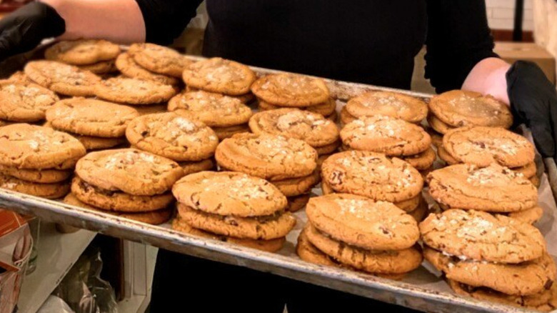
(1) The golden brown cookie at (498, 273) — depth?
(A) 53.9 cm
(B) 38.5 cm
(C) 75.5 cm
Solution: (C) 75.5 cm
(2) how long the golden brown cookie at (498, 273) in real life
(A) 6.2 cm
(B) 10.4 cm
Solution: (B) 10.4 cm
(3) What's the span of the stack of cookies at (232, 209) along its longest direction?
(A) 10.2 cm
(B) 3.6 cm
(C) 6.1 cm
Solution: (A) 10.2 cm
(4) What's the depth of the stack of cookies at (232, 209) in this frame?
(A) 278.9 cm
(B) 147.3 cm
(C) 77.8 cm
(D) 41.1 cm
Solution: (C) 77.8 cm
(5) Tell me the distance between the golden brown cookie at (498, 273) and the stack of cookies at (232, 209).
(A) 11.3 cm
(B) 21.4 cm
Solution: (B) 21.4 cm
